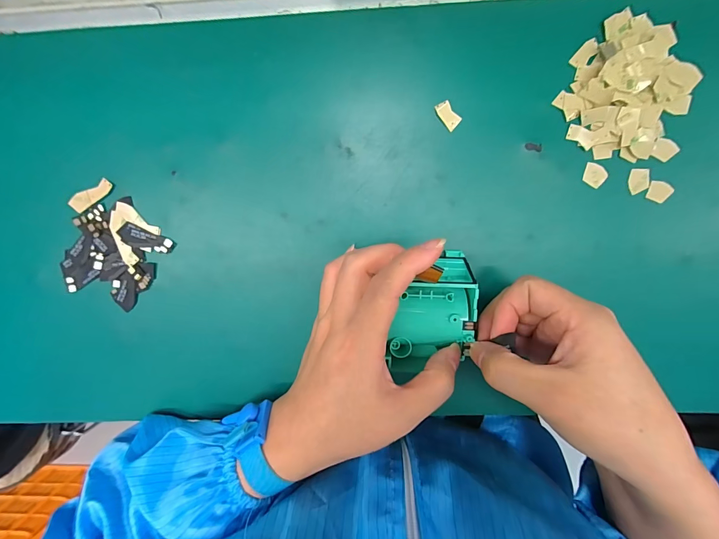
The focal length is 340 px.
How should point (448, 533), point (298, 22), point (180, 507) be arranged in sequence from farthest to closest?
point (298, 22)
point (180, 507)
point (448, 533)

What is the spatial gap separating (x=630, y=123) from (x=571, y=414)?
0.649 feet

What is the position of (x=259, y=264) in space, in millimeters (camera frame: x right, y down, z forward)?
(-75, -4, 261)

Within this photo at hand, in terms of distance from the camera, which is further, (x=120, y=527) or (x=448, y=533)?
(x=120, y=527)

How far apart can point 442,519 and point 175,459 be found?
17.6 cm

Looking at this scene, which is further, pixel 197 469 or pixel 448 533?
pixel 197 469

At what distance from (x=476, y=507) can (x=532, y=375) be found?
0.091 meters

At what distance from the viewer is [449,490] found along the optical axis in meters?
0.215

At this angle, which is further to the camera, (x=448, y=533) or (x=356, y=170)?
(x=356, y=170)

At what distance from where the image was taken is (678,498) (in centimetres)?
17.1

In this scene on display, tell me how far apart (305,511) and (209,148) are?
25.1 centimetres

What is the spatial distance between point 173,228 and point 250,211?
0.201 ft

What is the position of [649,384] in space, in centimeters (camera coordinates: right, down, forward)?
(14.9, 5.9, 17.7)

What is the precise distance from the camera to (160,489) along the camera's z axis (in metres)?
0.221

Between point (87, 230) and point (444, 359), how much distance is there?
0.275 m

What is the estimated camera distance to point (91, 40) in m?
0.246

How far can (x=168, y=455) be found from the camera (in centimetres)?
23.3

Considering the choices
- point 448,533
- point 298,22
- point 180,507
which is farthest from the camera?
point 298,22

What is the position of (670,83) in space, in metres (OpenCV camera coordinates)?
(0.210, -0.126, 0.233)

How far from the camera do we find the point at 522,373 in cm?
18.9

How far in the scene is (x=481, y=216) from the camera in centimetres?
25.3

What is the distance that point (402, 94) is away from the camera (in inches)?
9.58

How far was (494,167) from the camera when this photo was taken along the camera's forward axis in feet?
0.809
